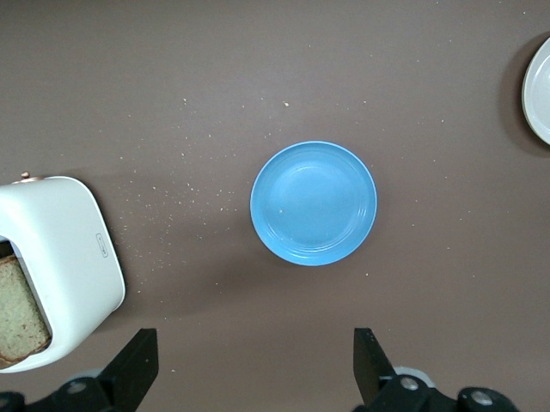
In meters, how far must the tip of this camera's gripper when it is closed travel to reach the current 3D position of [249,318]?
0.430

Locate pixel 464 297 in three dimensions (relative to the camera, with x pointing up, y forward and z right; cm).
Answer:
(-15.5, 58.4, 33.0)

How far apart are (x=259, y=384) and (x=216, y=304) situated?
0.173m

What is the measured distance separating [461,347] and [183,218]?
1.788ft

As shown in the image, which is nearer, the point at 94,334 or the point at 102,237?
the point at 102,237

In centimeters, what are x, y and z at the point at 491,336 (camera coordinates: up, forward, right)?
(-23.1, 60.1, 38.8)

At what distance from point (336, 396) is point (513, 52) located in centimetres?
65.1

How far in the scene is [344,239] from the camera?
1.778ft

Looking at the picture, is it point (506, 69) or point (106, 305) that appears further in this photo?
point (506, 69)

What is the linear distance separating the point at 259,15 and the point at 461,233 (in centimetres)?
47.6

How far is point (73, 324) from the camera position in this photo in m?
0.401

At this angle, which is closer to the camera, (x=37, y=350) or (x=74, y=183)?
(x=37, y=350)

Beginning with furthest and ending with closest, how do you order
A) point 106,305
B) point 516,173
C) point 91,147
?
point 516,173, point 91,147, point 106,305

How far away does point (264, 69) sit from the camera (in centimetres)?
50.2

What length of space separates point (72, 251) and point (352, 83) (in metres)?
0.461

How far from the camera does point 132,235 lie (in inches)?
21.17

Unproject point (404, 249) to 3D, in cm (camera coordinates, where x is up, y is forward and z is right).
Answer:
(-6.7, 56.3, 21.4)

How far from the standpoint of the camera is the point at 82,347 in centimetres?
56.7

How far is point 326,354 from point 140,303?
1.105 ft

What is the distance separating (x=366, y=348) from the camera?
0.418 ft

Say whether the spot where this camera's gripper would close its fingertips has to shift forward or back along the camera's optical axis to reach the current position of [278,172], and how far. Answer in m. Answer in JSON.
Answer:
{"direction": "forward", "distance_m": 0.356}

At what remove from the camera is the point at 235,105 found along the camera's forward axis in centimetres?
50.9

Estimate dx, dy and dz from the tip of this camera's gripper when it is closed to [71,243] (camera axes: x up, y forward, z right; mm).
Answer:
(19, 261, -255)

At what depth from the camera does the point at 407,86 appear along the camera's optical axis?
1.689 ft

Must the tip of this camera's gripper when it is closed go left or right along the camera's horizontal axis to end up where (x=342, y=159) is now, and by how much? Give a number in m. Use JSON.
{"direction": "right", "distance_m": 0.110}

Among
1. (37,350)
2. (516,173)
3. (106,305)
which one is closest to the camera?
(37,350)

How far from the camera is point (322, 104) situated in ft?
1.688
